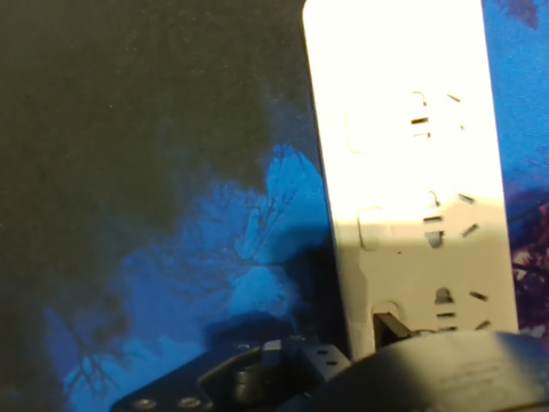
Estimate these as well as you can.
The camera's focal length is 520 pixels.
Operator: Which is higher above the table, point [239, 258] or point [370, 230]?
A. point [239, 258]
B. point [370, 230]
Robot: B.
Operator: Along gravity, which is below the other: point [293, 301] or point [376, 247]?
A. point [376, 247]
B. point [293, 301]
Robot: B.
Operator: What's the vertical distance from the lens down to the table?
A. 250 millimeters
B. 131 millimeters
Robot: A.
